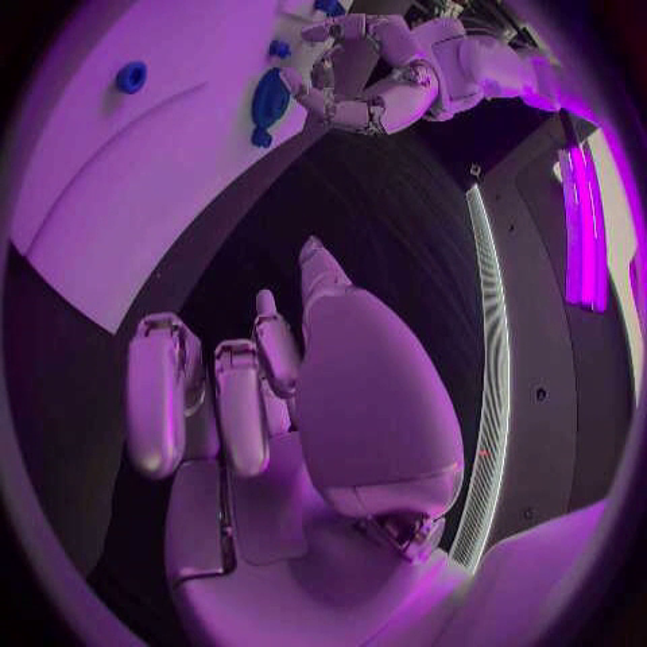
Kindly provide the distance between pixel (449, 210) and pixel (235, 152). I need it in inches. 86.8 in
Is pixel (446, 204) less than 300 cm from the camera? Yes
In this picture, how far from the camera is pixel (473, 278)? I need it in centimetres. Looks like 150.7 cm.
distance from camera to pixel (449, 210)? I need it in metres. It's 1.531 m away.
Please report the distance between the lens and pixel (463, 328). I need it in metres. Roughly 1.201 m.
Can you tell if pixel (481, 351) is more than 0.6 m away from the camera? Yes
